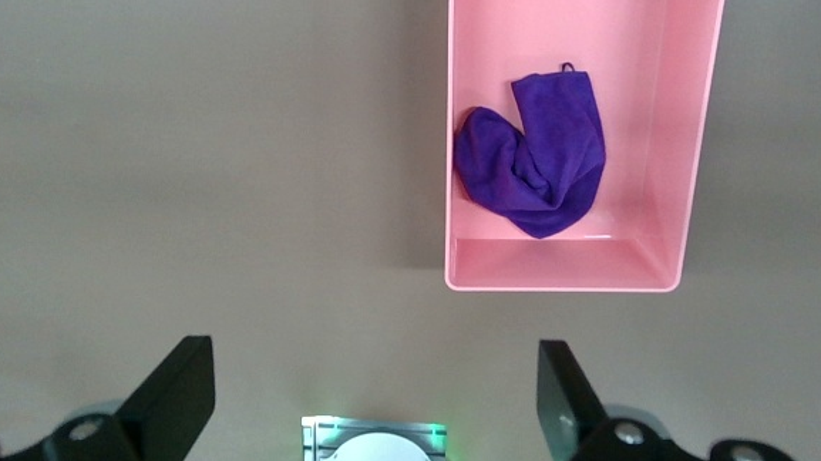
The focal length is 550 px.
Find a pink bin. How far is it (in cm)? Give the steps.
Location: (636, 26)
Opposite edges: (447, 125), (702, 129)
Size in the image = √((702 - 447)² + (129 - 125)²) = 255 px
True size ≈ 25.8 cm
Distance = focal length · true size / size in the image = 550 · 25.8 / 255 = 55.6 cm
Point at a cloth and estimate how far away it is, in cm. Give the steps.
Location: (535, 177)
Opposite edges: (465, 187), (601, 128)
Size in the image = √((601 - 465)² + (187 - 128)²) = 148 px
True size ≈ 16.0 cm
Distance = focal length · true size / size in the image = 550 · 16.0 / 148 = 59.5 cm
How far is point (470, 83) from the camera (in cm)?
60.4
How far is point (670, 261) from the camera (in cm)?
57.2
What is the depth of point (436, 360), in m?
0.715
